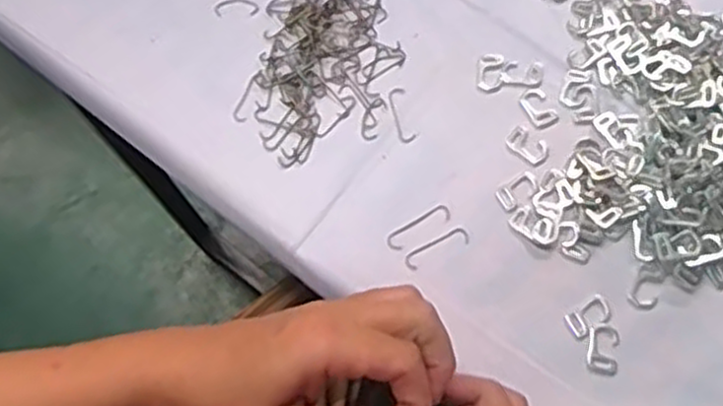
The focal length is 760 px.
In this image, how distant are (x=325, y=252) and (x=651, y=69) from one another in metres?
0.275

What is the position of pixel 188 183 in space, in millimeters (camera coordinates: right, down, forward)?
(-118, -14, 543)

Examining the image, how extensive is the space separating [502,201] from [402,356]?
0.669 feet

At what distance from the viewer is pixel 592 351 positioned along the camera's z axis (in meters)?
0.484

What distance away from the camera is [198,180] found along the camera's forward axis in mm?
543

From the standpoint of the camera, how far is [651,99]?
0.534 metres

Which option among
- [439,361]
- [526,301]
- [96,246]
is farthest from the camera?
[96,246]

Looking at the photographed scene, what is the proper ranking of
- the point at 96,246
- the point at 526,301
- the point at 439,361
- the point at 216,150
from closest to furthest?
the point at 439,361 → the point at 526,301 → the point at 216,150 → the point at 96,246

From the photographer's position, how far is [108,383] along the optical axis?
0.368 meters

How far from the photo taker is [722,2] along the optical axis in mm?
566

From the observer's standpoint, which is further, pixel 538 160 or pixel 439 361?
pixel 538 160

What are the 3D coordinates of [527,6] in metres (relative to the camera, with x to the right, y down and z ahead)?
(0.130, -0.155, 0.578)

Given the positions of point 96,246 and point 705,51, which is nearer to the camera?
point 705,51

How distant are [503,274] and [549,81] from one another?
0.507 ft

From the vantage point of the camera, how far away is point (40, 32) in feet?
1.938

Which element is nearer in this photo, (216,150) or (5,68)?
(216,150)

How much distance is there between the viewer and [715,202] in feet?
1.617

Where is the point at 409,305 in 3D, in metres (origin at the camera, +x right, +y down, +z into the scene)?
(0.024, 0.049, 0.363)

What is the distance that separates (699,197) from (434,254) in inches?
7.30

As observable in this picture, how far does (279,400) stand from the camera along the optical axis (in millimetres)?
342

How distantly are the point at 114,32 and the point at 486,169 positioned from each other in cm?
30.1

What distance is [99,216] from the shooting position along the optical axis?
4.559ft

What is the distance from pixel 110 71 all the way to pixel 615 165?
374mm
